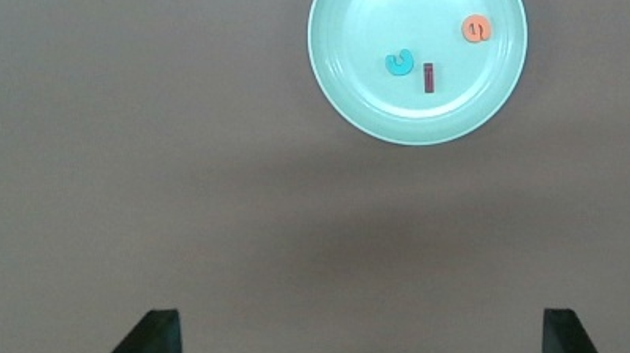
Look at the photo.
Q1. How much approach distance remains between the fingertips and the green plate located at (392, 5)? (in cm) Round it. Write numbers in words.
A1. Forty-one centimetres

